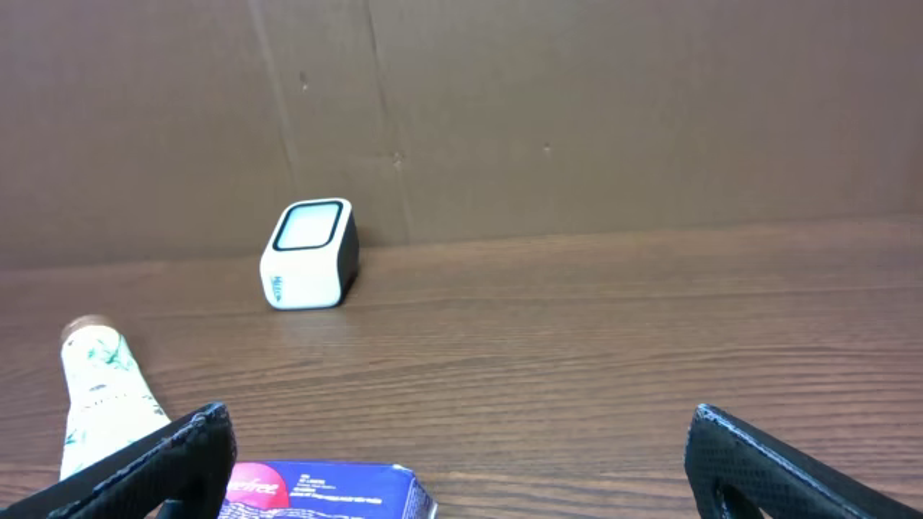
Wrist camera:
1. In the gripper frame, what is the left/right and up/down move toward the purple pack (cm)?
9.1 cm left, 13.3 cm down
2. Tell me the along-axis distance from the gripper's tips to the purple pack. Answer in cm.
around 9.2 cm
